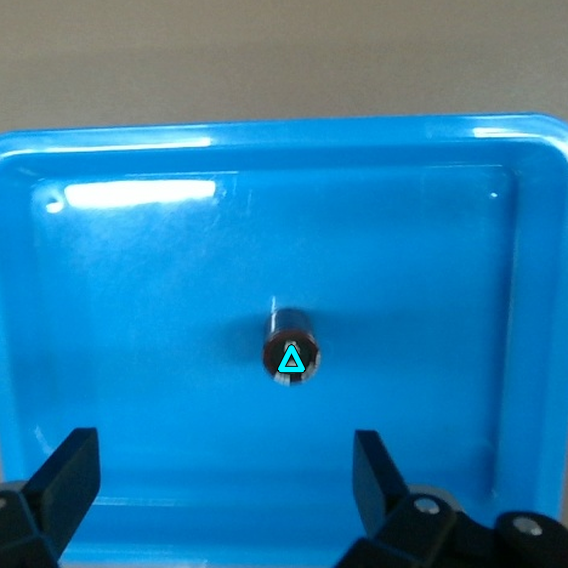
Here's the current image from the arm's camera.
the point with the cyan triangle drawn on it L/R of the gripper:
Right
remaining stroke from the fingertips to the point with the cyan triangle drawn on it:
56 millimetres
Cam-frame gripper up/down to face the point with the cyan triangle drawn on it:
Up
